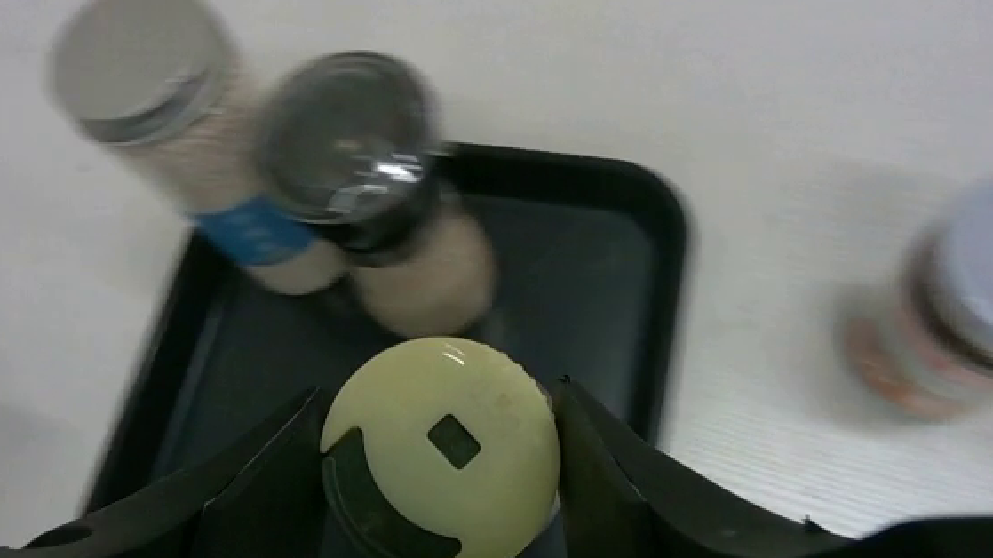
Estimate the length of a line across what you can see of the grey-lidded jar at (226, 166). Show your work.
Physical size ≈ 15.6 cm
Endpoints: (87, 2), (327, 285)
Size in pixels = √((327 − 87)² + (285 − 2)²) = 371 px
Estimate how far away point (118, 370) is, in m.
0.354
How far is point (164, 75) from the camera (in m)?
0.219
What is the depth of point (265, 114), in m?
0.223
